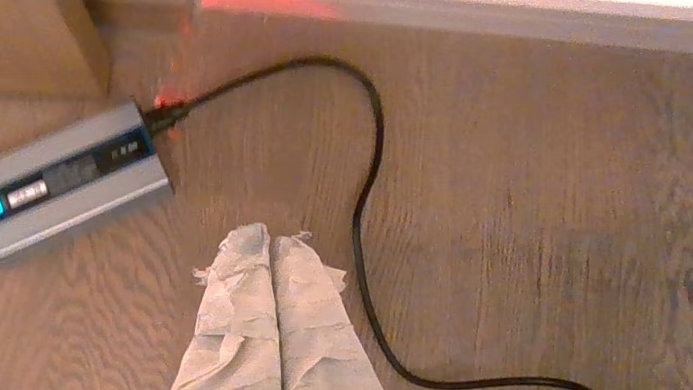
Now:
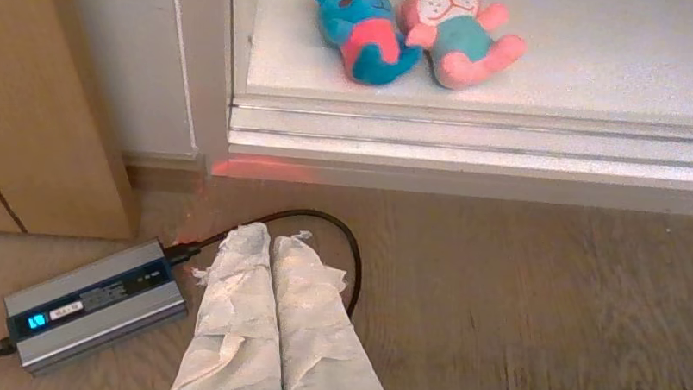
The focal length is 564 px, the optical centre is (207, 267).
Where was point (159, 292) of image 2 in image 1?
[139, 170]
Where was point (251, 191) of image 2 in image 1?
[251, 29]
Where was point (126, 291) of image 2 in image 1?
[98, 168]
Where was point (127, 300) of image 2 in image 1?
[101, 181]
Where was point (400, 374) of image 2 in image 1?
[419, 263]
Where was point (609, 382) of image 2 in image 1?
[655, 272]
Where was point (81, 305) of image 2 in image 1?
[45, 186]
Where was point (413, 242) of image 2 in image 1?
[449, 99]
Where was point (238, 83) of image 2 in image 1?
out of view
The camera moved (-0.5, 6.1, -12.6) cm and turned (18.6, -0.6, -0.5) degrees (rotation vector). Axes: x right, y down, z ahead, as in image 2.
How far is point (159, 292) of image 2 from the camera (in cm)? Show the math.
Same point in image 1: (139, 170)
Lens distortion: small
Corrected for the turn = (139, 170) rotated by (-18.6, 0.6, 0.5) degrees = (145, 354)
Parallax in y = 354 - 292 = 62 px
Pixels from centre = 354 - 267 = 87 px
Depth = (focal length · move down - pixels from centre · move ahead) / parallax = (564 · 6.1 - 87 · (-12.6)) / 62 = (3440.4 - (-1096.2)) / 62 = 4536.6 / 62 = 73.2 cm
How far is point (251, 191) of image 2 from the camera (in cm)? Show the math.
Same point in image 1: (251, 29)
Lens distortion: small
Corrected for the turn = (251, 29) rotated by (-18.6, 0.6, 0.5) degrees = (255, 225)
Parallax in y = 225 - 191 = 34 px
Pixels from centre = 225 - 267 = -42 px
Depth = (focal length · move down - pixels from centre · move ahead) / parallax = (564 · 6.1 - (-42) · (-12.6)) / 34 = (3440.4 - 529.2) / 34 = 2911.2 / 34 = 85.6 cm
